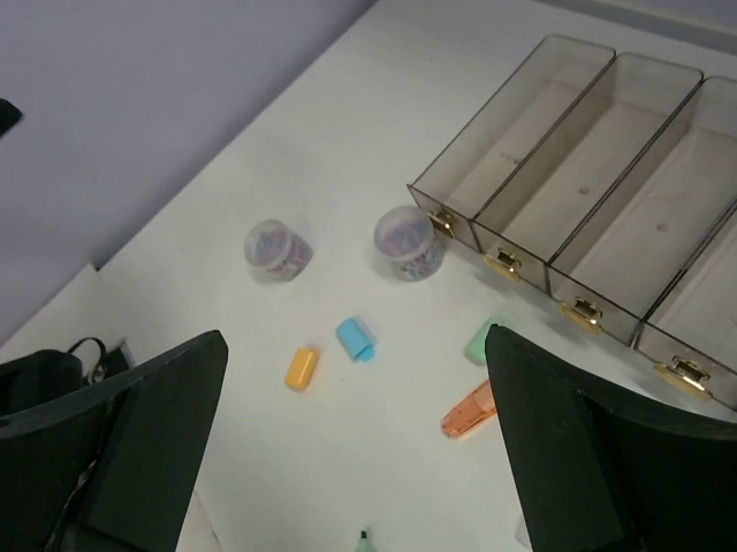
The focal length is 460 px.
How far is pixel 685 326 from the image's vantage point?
0.357 metres

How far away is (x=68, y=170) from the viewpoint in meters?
0.610

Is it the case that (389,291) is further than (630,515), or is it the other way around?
(389,291)

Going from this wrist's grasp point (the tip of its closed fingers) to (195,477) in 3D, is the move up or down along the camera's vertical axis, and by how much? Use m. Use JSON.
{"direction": "down", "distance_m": 0.035}

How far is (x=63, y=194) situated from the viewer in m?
0.626

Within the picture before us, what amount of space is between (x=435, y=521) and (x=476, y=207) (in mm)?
298

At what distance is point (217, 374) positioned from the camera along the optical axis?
0.140 metres

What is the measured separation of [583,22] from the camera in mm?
531

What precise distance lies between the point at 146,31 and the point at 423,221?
43.8cm

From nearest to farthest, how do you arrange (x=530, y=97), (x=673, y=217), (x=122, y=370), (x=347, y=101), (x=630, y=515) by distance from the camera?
1. (x=630, y=515)
2. (x=673, y=217)
3. (x=530, y=97)
4. (x=122, y=370)
5. (x=347, y=101)

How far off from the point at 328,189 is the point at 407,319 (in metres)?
0.211

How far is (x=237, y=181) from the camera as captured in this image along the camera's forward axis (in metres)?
0.643

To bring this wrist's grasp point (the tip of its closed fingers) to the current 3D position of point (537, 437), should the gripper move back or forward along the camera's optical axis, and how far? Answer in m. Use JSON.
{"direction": "back", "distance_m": 0.045}

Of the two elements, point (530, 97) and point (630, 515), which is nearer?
point (630, 515)

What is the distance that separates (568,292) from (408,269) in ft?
0.497

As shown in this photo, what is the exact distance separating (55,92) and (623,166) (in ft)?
2.131

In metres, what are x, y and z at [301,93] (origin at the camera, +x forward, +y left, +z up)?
(0.673, 0.103, 0.276)

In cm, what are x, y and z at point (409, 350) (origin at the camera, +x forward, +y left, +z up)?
(44.0, -3.7, -6.8)

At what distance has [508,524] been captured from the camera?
1.137ft

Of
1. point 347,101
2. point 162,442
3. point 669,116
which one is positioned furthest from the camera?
point 347,101

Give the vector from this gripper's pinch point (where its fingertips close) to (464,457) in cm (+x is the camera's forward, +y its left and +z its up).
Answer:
(23.0, -8.4, -13.0)

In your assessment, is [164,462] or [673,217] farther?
[673,217]

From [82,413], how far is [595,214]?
16.60 inches

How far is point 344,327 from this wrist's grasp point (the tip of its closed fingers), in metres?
0.313

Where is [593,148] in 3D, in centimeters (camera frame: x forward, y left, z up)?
(45.6, -22.5, 13.2)

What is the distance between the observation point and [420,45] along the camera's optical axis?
620mm

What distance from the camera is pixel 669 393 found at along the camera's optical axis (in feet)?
1.128
